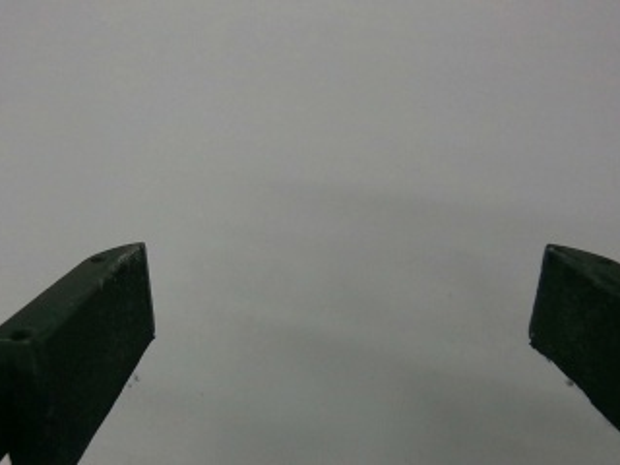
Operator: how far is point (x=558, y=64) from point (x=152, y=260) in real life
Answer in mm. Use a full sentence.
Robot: The Euclidean distance from point (x=152, y=260) to point (x=558, y=64) measures 222 mm.
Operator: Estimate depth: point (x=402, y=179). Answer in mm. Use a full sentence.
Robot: The distance between the lens and point (x=402, y=179) is 175 mm.
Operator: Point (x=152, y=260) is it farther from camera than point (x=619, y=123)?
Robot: No
